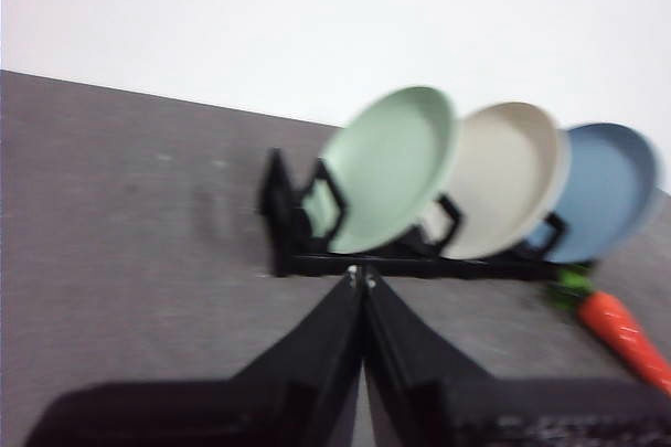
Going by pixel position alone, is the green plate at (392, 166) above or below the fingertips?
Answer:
above
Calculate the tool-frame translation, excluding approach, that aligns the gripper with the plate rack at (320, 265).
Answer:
41 millimetres to the left; 179 millimetres down
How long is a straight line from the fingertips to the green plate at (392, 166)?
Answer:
410 millimetres
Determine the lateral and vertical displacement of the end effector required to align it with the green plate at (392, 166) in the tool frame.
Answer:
33 millimetres to the right; 100 millimetres down
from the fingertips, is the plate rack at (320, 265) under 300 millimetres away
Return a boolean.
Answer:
false
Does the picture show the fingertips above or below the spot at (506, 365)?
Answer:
above
